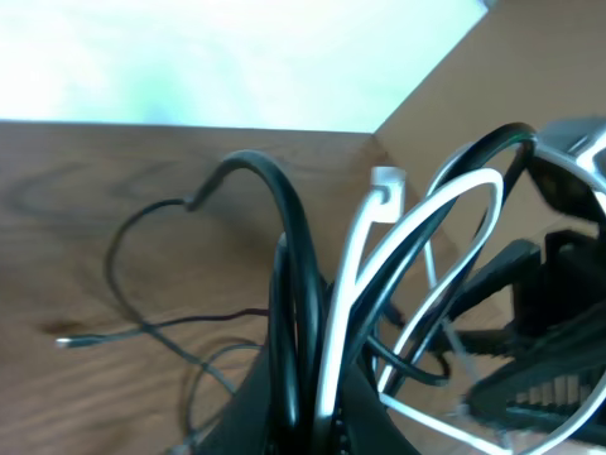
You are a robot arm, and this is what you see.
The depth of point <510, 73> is 31.2 in.
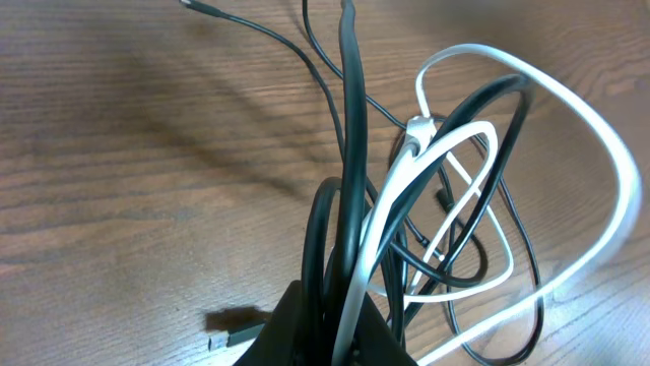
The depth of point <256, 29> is 11.6 in.
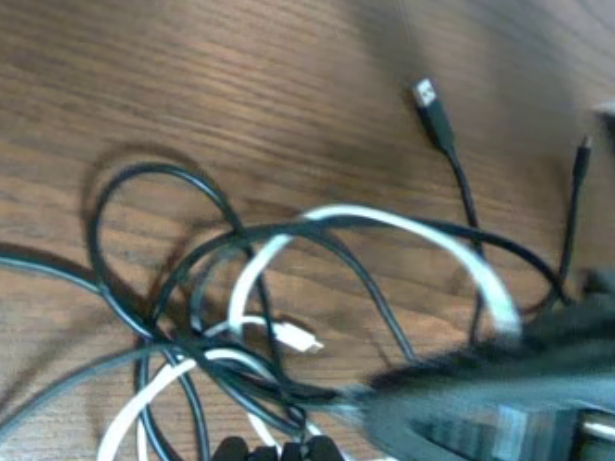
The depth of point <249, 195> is 11.1 in.
